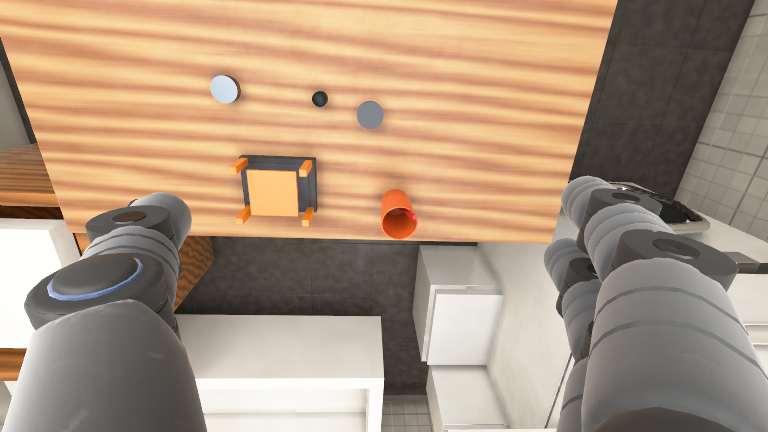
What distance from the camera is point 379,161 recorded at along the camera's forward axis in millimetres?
827

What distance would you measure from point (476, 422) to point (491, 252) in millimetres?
713

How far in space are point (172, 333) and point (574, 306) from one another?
0.402 feet

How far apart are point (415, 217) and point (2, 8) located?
0.904m

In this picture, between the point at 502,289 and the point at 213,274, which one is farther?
the point at 213,274

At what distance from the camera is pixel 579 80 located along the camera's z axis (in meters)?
0.774

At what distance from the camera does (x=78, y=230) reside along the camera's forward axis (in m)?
0.863

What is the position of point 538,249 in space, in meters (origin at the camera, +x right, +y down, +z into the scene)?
(0.535, 0.116, 1.195)

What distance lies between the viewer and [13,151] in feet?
4.243

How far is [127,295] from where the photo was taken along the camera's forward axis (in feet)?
0.261

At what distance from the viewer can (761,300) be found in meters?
0.779

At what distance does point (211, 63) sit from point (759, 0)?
208.9 centimetres

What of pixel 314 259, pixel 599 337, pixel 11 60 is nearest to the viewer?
pixel 599 337

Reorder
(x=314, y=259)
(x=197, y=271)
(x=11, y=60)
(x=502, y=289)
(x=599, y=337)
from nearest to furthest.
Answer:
(x=599, y=337)
(x=11, y=60)
(x=502, y=289)
(x=197, y=271)
(x=314, y=259)

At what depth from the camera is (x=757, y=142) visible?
140.0cm

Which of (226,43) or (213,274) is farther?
(213,274)

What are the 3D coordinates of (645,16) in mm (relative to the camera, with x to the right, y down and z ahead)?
(1083, -827, 1429)

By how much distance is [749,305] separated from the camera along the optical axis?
2.489ft

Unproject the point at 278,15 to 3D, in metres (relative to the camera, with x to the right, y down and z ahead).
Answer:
(-0.213, -0.405, 0.697)

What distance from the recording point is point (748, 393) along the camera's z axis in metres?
0.047

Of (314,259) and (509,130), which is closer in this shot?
(509,130)

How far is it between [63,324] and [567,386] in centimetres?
12.0

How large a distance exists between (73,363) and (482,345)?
5.584 ft
